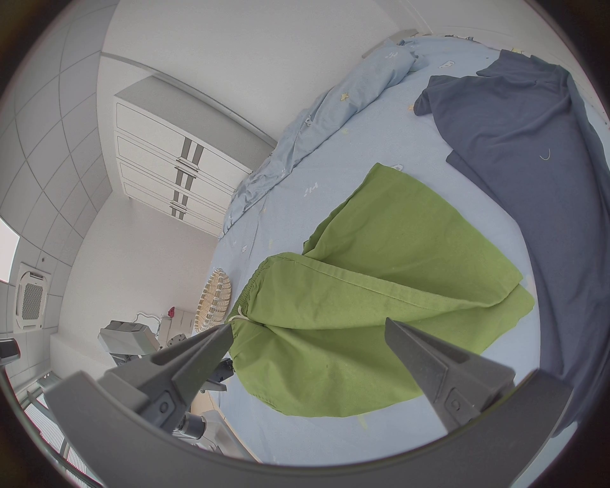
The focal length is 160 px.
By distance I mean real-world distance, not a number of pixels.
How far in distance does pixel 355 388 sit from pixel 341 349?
5.1 cm

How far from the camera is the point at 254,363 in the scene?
248 mm

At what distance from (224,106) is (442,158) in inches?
72.30

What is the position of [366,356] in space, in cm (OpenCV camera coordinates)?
(7.1, 12.9, 15.9)

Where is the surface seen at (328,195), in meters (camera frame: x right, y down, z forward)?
(0.058, -0.111, 0.368)

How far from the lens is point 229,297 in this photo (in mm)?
561

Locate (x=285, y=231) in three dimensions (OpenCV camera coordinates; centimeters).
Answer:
(-5.1, -3.6, 45.7)

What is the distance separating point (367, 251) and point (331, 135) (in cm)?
47.3

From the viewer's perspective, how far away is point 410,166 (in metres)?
0.225

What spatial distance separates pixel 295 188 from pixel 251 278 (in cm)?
31.5

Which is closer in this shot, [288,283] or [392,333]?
[392,333]

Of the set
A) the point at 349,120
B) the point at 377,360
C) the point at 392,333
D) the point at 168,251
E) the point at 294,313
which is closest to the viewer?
the point at 392,333

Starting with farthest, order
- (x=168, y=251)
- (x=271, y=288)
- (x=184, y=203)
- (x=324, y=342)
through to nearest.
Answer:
(x=168, y=251), (x=184, y=203), (x=271, y=288), (x=324, y=342)

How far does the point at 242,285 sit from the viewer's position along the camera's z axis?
53.4cm

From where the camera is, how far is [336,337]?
0.663 ft

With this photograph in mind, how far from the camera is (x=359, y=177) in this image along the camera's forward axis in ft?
1.020

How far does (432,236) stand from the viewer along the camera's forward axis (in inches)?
6.22

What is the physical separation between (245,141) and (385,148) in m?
1.515

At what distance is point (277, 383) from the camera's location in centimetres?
20.1

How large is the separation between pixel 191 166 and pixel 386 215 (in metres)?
1.712

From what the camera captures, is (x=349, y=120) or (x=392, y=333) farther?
(x=349, y=120)

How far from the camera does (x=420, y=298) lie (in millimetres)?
128

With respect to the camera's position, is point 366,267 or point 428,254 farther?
point 366,267
